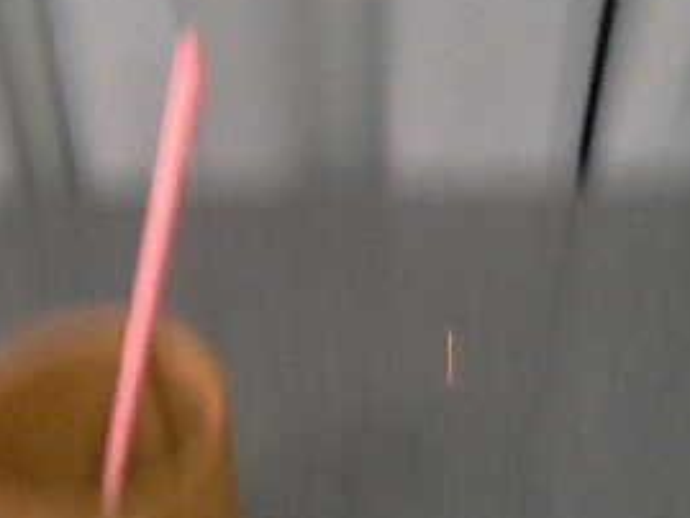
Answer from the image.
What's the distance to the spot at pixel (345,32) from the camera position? approx. 618 millimetres
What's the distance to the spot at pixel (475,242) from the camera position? approx. 582 millimetres
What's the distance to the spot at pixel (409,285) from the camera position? approx. 549 millimetres
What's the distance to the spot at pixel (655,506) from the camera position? approx. 435 millimetres
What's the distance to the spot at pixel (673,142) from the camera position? approx. 656 millimetres
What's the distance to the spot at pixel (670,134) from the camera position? approx. 651 millimetres
